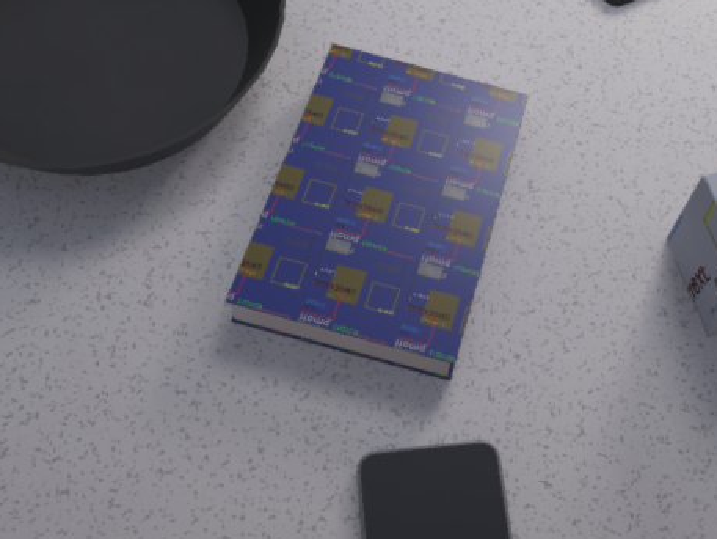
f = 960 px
Relative to the camera, the book @ (382,212) sits at a depth of 555 millimeters.
In camera coordinates, the pan @ (71,19) has a depth of 647 millimeters.
In camera coordinates, the spot at pixel (675,194) has a depth of 592 millimeters.
From the lens, the spot at pixel (672,190) is about 593 millimeters away.
